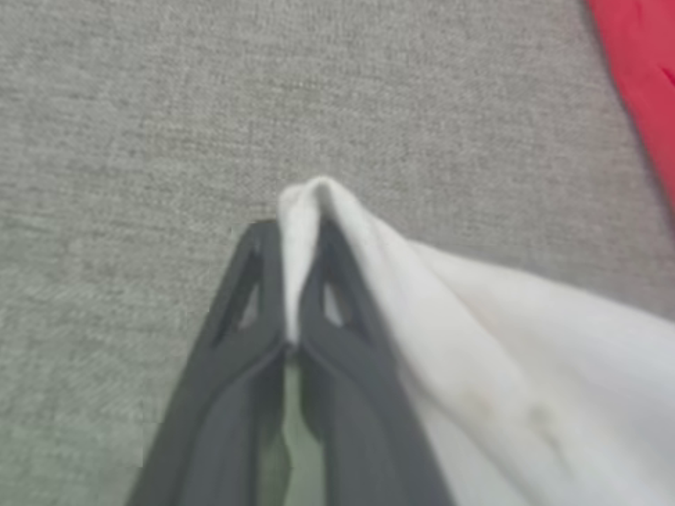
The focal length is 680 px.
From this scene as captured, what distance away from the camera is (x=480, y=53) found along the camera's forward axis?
0.506ft

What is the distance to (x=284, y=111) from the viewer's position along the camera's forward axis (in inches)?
5.23

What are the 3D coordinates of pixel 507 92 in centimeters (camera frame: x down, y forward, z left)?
(-3.6, 14.8, -3.8)

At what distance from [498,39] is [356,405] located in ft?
0.373

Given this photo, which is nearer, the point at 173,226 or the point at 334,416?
the point at 334,416

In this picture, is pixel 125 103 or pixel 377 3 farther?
pixel 377 3

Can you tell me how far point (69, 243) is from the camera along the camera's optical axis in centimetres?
11.0

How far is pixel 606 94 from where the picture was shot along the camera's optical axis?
0.155 metres

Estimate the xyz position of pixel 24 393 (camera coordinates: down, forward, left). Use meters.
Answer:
(0.020, 0.098, 0.045)

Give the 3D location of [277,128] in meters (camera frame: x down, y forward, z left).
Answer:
(-0.024, 0.130, 0.012)

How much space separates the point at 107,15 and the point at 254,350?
9.3 cm

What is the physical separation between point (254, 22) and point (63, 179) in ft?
0.184

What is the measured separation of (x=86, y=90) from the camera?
0.126 metres

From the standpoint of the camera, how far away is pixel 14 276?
0.345ft

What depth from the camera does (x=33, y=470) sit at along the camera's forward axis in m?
0.094

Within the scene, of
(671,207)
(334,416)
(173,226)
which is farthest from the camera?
(671,207)

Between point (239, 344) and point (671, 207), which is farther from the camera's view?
point (671, 207)

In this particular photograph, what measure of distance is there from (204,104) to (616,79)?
96 mm

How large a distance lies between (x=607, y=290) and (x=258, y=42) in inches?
3.37

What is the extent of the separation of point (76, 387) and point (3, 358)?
0.039ft

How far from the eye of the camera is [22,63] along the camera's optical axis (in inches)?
4.98

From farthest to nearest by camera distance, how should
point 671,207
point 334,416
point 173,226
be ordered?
point 671,207 → point 173,226 → point 334,416

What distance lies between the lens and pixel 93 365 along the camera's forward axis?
0.101 metres
